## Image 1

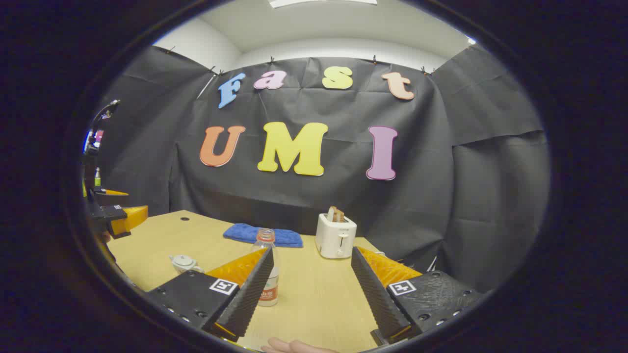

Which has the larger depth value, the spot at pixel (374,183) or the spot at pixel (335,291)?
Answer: spot at pixel (374,183)
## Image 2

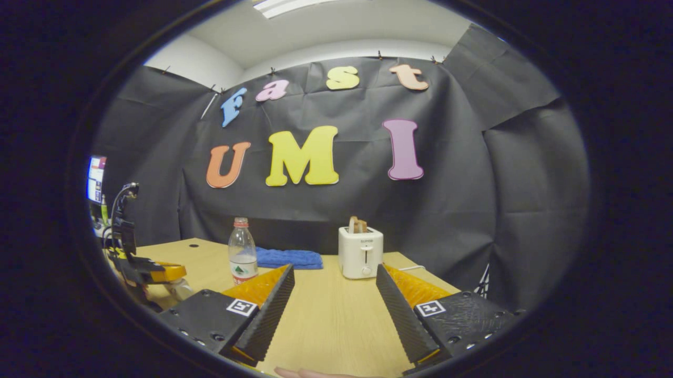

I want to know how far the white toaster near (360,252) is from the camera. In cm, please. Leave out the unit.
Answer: 45.3
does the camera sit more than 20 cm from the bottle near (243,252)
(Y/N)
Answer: Y
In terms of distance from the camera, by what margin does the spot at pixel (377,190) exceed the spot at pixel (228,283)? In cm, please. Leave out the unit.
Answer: 32.7
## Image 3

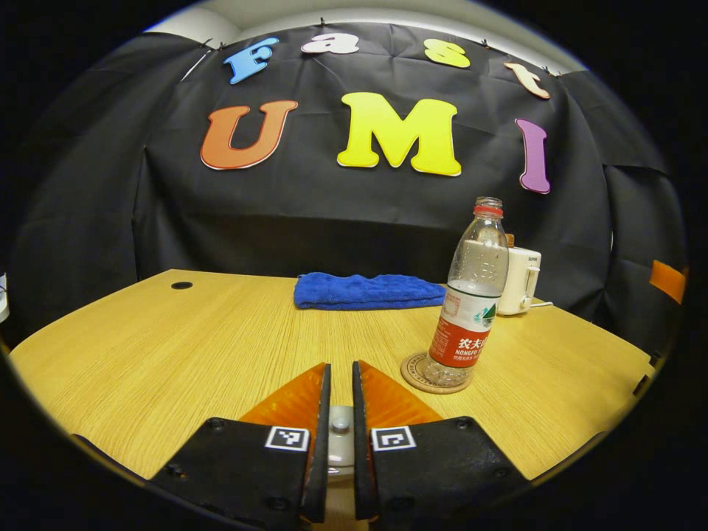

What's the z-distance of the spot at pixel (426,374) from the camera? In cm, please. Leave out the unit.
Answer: 22.2
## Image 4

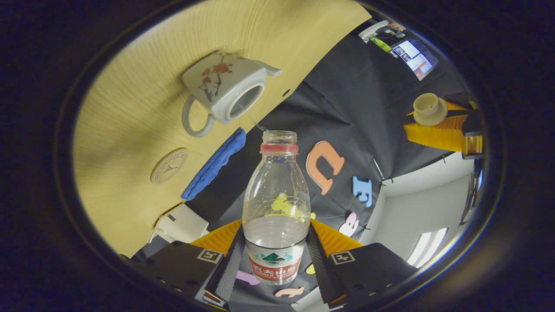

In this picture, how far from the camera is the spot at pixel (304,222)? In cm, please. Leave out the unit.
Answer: 10.0
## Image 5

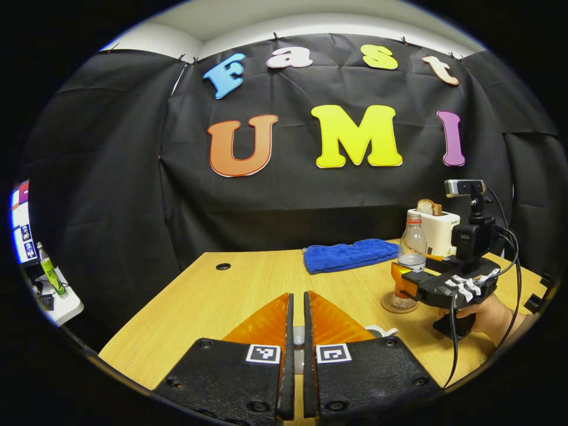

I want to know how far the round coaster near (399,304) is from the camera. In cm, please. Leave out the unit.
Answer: 29.2
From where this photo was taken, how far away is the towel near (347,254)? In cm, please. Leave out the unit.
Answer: 55.4
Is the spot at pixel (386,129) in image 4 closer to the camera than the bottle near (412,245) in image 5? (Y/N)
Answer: N
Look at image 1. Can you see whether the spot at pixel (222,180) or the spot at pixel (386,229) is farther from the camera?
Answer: spot at pixel (222,180)
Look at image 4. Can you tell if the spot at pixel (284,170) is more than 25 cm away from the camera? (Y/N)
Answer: N
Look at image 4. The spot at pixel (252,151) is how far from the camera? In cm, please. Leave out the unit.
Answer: 72.4
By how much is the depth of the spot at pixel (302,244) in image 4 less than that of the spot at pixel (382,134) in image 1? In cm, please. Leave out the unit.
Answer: 59.8
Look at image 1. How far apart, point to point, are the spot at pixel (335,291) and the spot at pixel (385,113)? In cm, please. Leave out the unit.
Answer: 93.2
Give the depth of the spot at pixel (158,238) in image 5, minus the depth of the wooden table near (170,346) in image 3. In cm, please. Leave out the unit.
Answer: 44.8
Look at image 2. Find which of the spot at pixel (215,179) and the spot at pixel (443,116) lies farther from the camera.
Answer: spot at pixel (215,179)
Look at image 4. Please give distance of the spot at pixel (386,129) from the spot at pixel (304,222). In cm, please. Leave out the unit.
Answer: 105.0
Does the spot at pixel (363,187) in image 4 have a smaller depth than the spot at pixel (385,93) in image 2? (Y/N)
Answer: N
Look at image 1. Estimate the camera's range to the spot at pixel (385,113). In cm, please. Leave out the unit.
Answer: 74.3
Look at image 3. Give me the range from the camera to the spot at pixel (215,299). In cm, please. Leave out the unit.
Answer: 39.0
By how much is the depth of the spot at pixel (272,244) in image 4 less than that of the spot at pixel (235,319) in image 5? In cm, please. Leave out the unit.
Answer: 23.0
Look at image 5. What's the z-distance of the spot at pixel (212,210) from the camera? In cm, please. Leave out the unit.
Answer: 71.4
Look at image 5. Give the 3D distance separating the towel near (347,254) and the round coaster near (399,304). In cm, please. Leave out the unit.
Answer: 27.3
